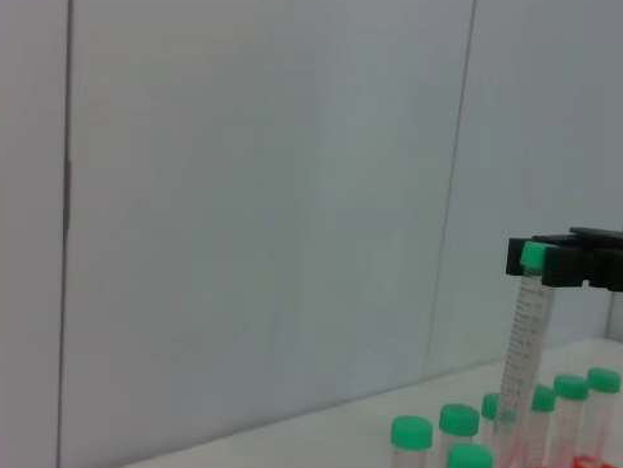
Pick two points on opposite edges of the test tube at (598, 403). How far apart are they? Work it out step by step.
True size ~ 5.8 cm
Edge pixels: (588, 456), (606, 369)
Apparent size = sqrt((606 - 588)**2 + (456 - 369)**2) = 89 px
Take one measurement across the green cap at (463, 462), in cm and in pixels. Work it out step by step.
True size ~ 2.0 cm
Edge pixels: (447, 462), (492, 462)
Apparent size = 492 - 447 = 45 px
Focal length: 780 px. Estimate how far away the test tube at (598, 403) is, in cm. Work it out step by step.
Distance = focal length * true size / apparent size = 780 * 5.8 / 89 = 50.8 cm
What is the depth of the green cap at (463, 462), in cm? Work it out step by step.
Distance = focal length * true size / apparent size = 780 * 2.0 / 45 = 34.7 cm
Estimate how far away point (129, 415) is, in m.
0.57
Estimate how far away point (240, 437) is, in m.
0.62
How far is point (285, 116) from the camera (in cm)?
59.4
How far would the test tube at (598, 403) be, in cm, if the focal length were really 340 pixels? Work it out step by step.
Distance = focal length * true size / apparent size = 340 * 5.8 / 89 = 22.2 cm
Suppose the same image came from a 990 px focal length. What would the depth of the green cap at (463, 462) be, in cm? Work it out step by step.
Distance = focal length * true size / apparent size = 990 * 2.0 / 45 = 44.0 cm
